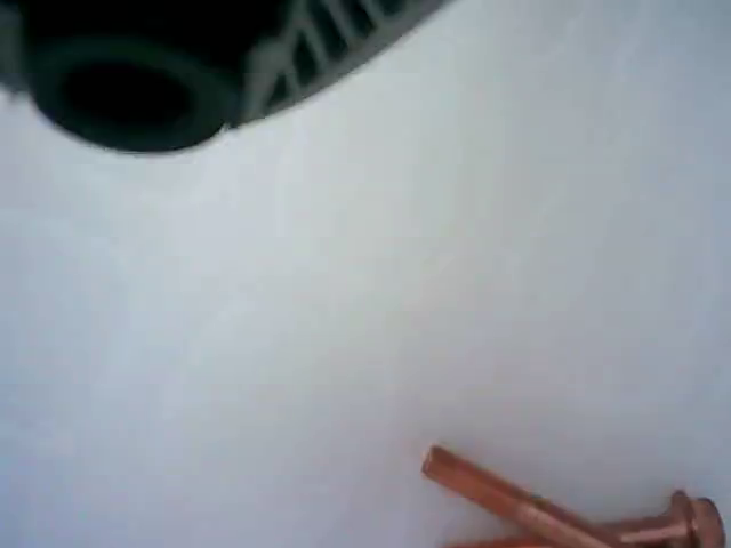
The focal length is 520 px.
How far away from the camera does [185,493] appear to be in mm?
283

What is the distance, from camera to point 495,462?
0.29m

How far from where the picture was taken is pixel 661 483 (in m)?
0.30

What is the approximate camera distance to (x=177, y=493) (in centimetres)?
28.3

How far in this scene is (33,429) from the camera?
0.28m

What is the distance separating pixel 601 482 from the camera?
29.8cm

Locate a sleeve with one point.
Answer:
(126, 97)
